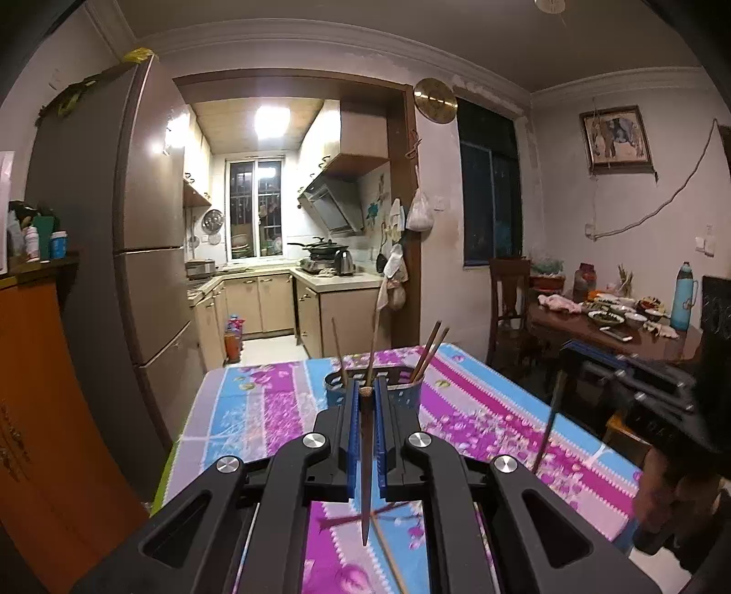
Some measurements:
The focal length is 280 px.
Input: How much distance separates the camera from the surface at (x=538, y=242)?
A: 2.09 m B: 3.22 m
Output: A: 2.09 m
Input: Looking at this photo, what's the depth of the surface at (x=443, y=228)?
A: 1.69 m B: 7.08 m C: 2.72 m D: 4.39 m
Output: A: 1.69 m
Input: I want to know how far the surface at (x=417, y=146) is from the camera.
A: 2.58 m B: 4.44 m C: 1.49 m
Output: C: 1.49 m
Input: Can you tell how far the surface at (x=266, y=214) is from the camera?
A: 3.33 m B: 1.58 m
Output: A: 3.33 m
Input: If you measured from the camera, would the surface at (x=390, y=465) or the surface at (x=231, y=297) be closer?
A: the surface at (x=390, y=465) B: the surface at (x=231, y=297)
Output: A: the surface at (x=390, y=465)
Input: Give the depth of the surface at (x=249, y=339) relative to the camera.
A: 1.75 m B: 3.05 m
Output: B: 3.05 m
Input: Please compute the straight-line distance between the surface at (x=266, y=214) and the surface at (x=249, y=339).
A: 1.13 m B: 1.61 m C: 2.30 m
Output: B: 1.61 m
